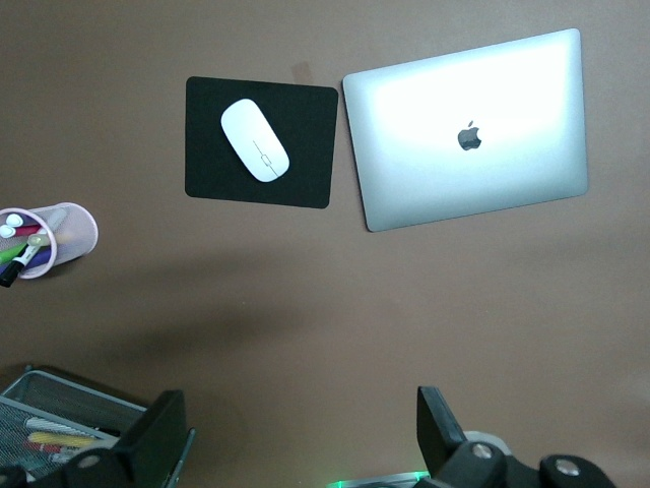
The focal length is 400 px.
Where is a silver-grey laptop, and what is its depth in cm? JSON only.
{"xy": [474, 131], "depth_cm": 51.9}
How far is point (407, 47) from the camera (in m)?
0.506
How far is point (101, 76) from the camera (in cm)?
52.9
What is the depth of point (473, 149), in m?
0.524
